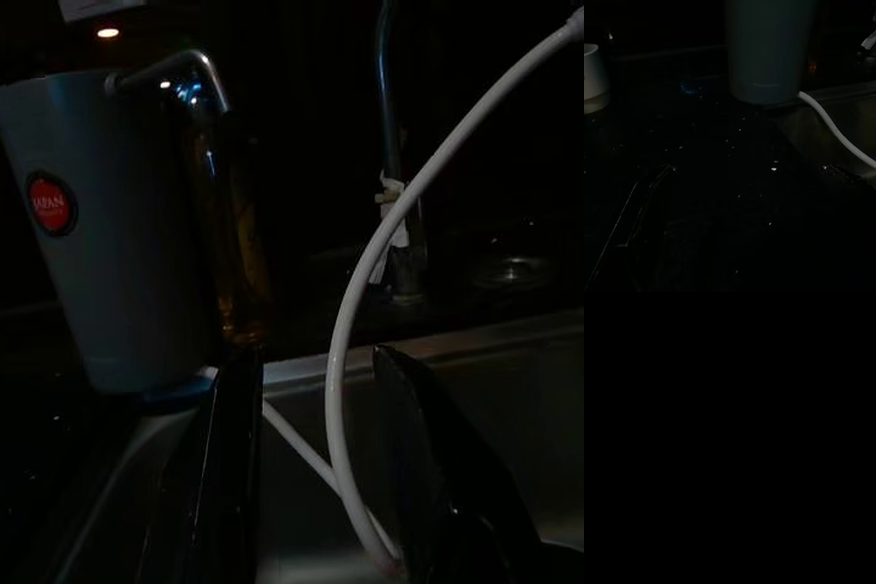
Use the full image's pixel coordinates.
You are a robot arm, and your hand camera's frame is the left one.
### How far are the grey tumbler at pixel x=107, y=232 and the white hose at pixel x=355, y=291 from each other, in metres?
0.193 m

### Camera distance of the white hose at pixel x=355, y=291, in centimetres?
32.8 cm

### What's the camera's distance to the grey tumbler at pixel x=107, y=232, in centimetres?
36.7 cm

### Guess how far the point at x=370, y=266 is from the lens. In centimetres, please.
33.4 cm

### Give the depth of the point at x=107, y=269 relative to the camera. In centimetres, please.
37.6 cm

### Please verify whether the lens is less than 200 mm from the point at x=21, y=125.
no

